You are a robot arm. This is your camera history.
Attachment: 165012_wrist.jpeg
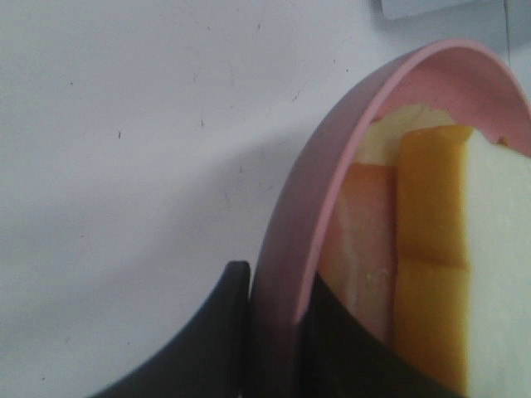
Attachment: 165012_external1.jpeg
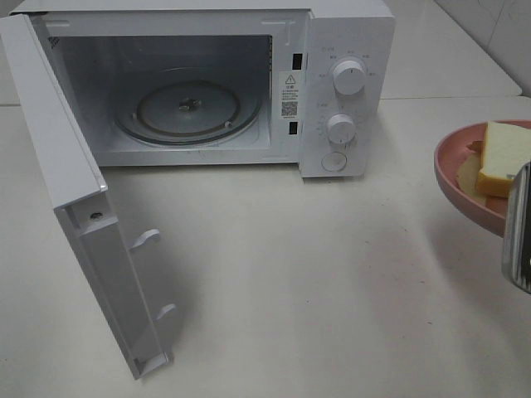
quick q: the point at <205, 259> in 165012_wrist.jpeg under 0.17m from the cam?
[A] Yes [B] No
[B] No
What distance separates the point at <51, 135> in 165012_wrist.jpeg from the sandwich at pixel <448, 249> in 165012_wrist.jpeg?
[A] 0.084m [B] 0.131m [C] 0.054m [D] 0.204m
[D] 0.204m
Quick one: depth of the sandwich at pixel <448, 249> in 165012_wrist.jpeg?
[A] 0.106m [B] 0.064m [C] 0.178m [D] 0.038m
[A] 0.106m
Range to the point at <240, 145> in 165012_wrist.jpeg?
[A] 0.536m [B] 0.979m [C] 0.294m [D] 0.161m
[C] 0.294m
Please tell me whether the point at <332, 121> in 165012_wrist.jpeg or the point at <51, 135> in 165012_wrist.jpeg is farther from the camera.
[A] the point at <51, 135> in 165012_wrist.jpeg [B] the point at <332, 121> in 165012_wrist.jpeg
[A] the point at <51, 135> in 165012_wrist.jpeg
